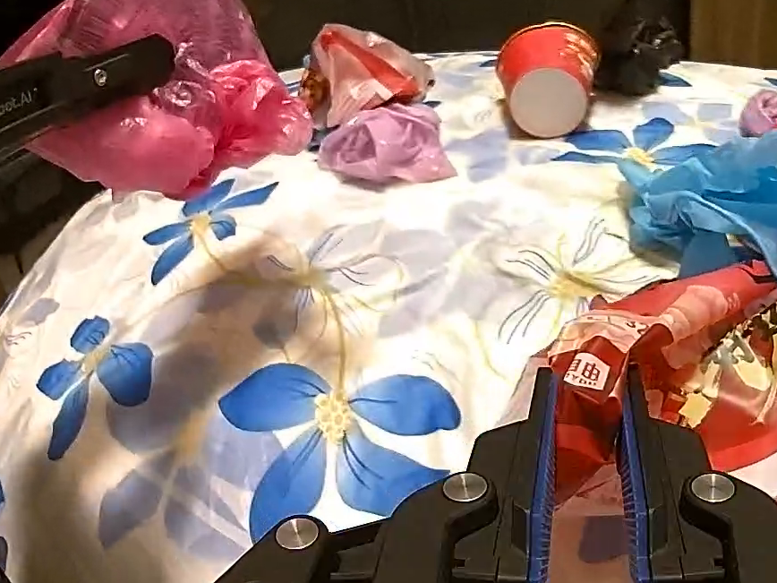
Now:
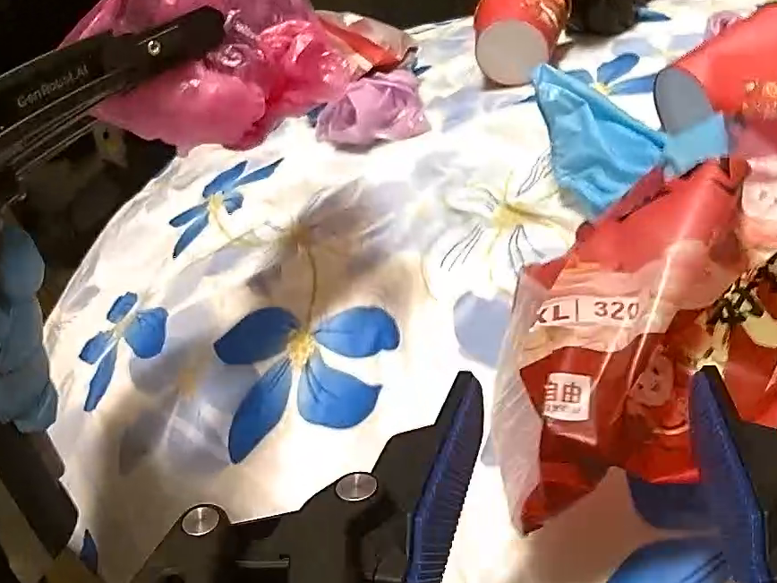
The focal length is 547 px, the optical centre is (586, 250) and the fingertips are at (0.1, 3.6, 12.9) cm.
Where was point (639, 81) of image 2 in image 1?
[681, 151]
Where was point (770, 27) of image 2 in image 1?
out of view
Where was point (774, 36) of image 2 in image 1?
out of view
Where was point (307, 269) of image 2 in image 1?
[329, 321]
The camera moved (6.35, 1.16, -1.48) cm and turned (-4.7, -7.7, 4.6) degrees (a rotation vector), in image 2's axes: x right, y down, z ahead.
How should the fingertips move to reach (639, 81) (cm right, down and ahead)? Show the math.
Match in image 1: (681, 151)
Lens distortion: small
With the camera's turn undone = (681, 151) rotated by (4.7, 7.7, -4.6) degrees = (751, 89)
Parallax in x = 751 - 639 = 112 px
Pixels from centre = 751 - 586 = 165 px
Depth = (focal length * move right - pixels from centre * move ahead) / parallax = (547 * 6.35 - 165 * (-1.48)) / 112 = (3473.45 - (-244.2)) / 112 = 3717.65 / 112 = 33.2 cm
Right of the camera ~ 3.3 cm
Down from the camera ~ -10.6 cm
From the fingertips = (right, down, depth) - fingertips = (3.3, -10.6, 33.2) - (0.1, 3.6, 12.9) = (3.2, -14.2, 20.3) cm
Between the fingers? no
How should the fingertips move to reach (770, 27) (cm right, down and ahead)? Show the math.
Match in image 1: out of view, so can't triangulate
Depth ~ 23.8 cm
Right of the camera ~ 8.9 cm
Down from the camera ~ -10.8 cm
From the fingertips = (right, down, depth) - fingertips = (8.9, -10.8, 23.8) - (0.1, 3.6, 12.9) = (8.8, -14.4, 10.9) cm
Between the fingers? no
